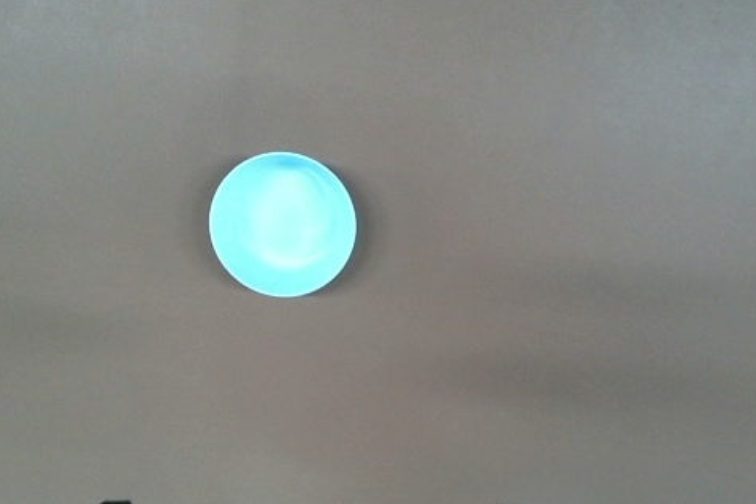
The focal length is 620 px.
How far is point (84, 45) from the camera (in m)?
0.499
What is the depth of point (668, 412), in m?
0.597
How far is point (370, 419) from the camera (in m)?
0.598
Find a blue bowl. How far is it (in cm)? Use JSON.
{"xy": [281, 214], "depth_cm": 53.8}
